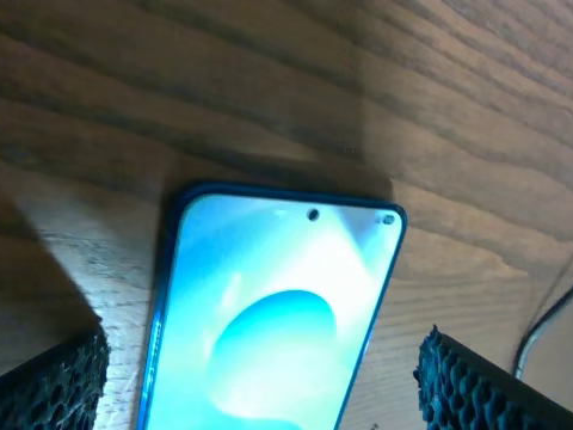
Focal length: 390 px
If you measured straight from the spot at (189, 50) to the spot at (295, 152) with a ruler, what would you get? 3.8 centimetres.
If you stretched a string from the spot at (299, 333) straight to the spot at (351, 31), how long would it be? 8.7 centimetres.
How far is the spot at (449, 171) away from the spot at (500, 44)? 4.5 centimetres.
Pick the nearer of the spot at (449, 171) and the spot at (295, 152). The spot at (295, 152).
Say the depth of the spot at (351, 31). 10.2 centimetres.
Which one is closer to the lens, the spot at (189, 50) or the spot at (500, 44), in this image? The spot at (189, 50).
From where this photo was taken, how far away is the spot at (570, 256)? 22.7 centimetres.
